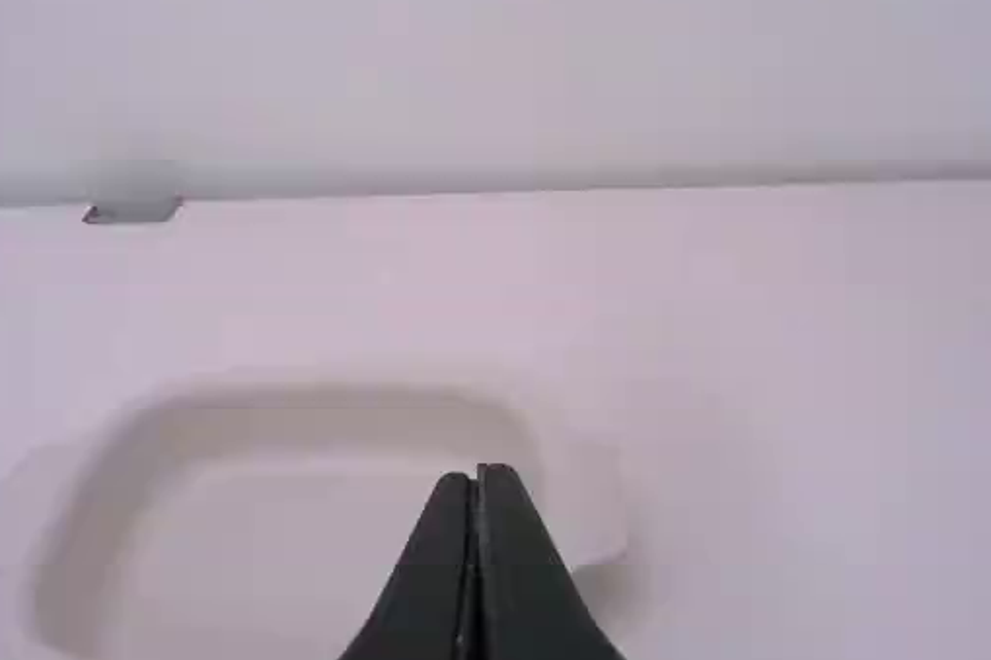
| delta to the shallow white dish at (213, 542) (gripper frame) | left: 4.3 inches, down: 7.2 inches, forward: 6.2 inches |
